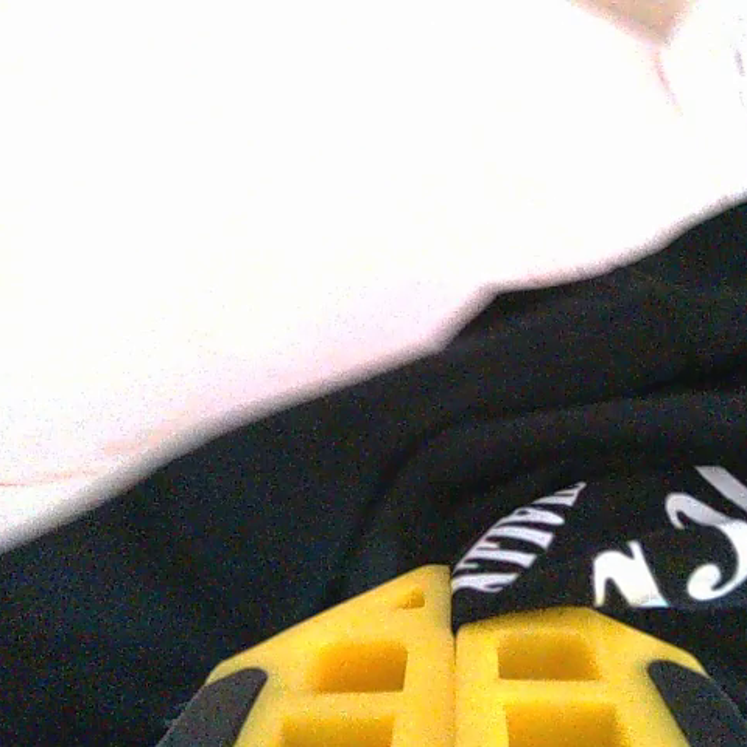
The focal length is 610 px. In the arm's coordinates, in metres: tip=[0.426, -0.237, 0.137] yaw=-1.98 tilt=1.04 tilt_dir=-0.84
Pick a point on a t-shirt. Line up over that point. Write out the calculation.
T-shirt: pixel (683, 442)
Spot straight below the gripper: (457, 600)
Offset right in the picture ≈ 0.024 m
Offset up in the picture ≈ 0.022 m
Picture right, in the arm's axes = (cos(yaw), sin(yaw)) = (cos(-1.98), sin(-1.98)) = (-0.398, -0.917)
Picture up, in the arm's axes = (-sin(yaw), cos(yaw)) = (0.917, -0.398)
Move = offset right × picture right + offset up × picture up = 0.024 × (-0.398, -0.917) + 0.022 × (0.917, -0.398) = (0.011, -0.031) m
Target = tip + move = (0.426, -0.237) + (0.011, -0.031) = (0.437, -0.268) m
Length of the move = √(0.011² + (-0.031)²) = 0.033 m
Lined up before the move (within 0.02 m)? 0.033 ≥ 0.02, so no
